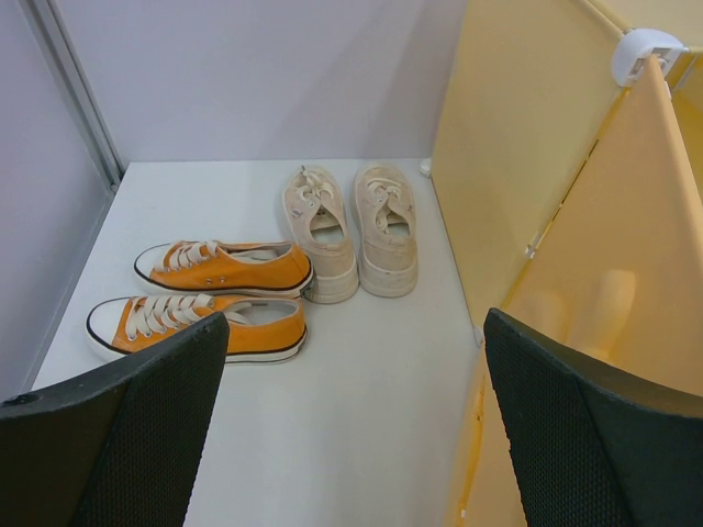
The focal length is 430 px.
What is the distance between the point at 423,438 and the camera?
1.488 ft

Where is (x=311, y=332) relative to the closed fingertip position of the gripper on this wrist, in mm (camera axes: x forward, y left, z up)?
(384, 55, -64)

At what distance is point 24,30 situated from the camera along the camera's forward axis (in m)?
0.54

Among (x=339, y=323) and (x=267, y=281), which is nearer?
(x=267, y=281)

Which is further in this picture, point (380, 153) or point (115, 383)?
point (380, 153)

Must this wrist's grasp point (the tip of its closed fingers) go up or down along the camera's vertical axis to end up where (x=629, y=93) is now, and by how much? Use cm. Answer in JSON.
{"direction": "up", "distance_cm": 12.9}

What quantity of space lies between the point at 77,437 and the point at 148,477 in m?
0.03

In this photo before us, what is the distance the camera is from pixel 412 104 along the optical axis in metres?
0.71

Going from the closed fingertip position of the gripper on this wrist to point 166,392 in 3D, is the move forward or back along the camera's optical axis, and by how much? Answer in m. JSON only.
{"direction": "back", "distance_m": 0.047}

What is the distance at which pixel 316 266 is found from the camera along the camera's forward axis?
0.53 meters

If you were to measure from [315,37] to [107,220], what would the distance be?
0.41 m

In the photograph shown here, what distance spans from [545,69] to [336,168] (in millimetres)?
429

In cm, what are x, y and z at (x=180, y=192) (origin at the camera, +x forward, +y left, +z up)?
(69.4, 28.6, 11.7)

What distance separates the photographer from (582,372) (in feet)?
0.29

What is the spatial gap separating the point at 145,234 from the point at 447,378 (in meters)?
0.47

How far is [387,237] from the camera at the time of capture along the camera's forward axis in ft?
1.81

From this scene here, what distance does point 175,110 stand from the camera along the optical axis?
0.68m

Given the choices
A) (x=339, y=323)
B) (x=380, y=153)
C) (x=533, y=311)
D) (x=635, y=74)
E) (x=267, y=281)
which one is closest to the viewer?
(x=635, y=74)

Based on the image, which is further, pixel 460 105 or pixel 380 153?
pixel 380 153

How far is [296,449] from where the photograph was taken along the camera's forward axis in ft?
1.44

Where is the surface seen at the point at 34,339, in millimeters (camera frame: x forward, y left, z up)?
(540, 409, -95)

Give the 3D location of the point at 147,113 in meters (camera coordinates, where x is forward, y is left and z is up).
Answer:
(0.678, 0.333, 0.241)

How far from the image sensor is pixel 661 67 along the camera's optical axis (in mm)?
265

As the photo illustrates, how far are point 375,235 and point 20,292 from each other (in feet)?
1.45

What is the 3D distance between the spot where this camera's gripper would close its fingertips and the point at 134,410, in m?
0.08

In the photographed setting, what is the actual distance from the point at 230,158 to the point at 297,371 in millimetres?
429

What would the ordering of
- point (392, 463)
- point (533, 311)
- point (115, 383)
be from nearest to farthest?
point (115, 383) < point (533, 311) < point (392, 463)
